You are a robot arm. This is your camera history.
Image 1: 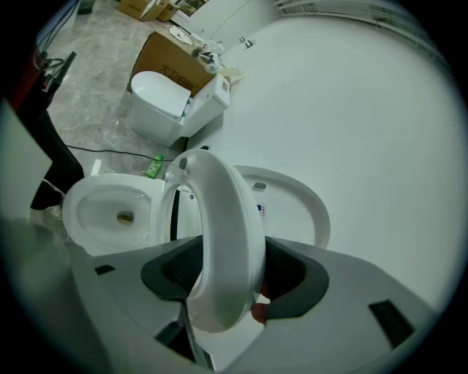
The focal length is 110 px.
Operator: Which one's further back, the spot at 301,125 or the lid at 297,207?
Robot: the spot at 301,125
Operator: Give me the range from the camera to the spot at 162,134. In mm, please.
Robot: 751 millimeters
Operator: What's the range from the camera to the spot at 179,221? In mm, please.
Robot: 415 millimeters
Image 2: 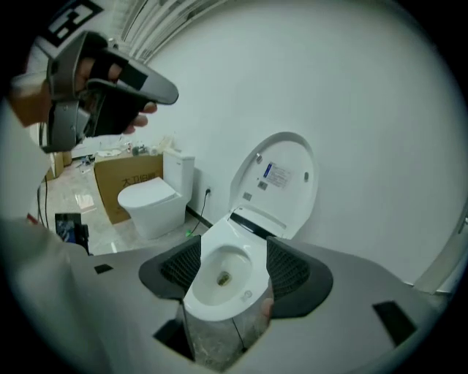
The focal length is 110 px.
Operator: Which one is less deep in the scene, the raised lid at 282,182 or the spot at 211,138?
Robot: the raised lid at 282,182
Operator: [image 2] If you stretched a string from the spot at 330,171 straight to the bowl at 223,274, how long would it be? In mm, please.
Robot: 882 millimeters
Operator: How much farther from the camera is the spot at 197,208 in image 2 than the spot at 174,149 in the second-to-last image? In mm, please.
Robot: 164 millimeters
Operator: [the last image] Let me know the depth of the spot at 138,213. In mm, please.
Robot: 621 millimeters
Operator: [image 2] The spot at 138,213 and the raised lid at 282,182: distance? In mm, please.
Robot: 954 millimeters
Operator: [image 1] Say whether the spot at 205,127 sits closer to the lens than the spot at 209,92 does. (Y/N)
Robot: N
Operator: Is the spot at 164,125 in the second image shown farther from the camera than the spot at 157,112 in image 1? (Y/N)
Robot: Y
